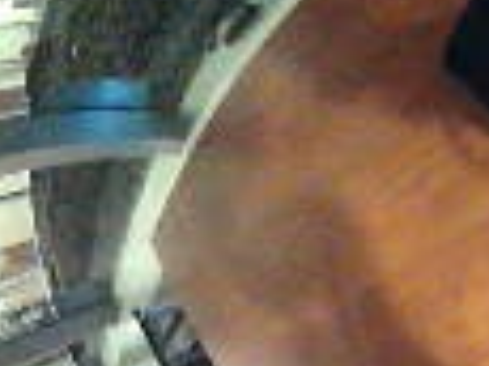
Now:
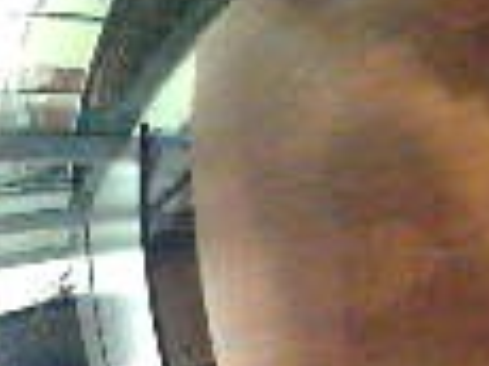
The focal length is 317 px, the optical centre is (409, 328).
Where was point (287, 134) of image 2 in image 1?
[270, 321]
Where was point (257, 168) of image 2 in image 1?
[261, 346]
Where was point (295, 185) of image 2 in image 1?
[294, 354]
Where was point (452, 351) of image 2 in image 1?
out of view
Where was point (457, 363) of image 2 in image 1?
out of view
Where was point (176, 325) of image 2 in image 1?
out of view
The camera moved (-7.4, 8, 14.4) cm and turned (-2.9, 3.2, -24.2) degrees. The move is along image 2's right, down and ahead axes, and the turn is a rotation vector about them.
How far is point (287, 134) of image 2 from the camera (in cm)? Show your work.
In image 1: (270, 321)
Lens distortion: too large to triangulate
Depth ~ 27.8 cm
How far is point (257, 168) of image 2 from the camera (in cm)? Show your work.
In image 1: (261, 346)
Lens distortion: too large to triangulate
Depth ~ 30.6 cm
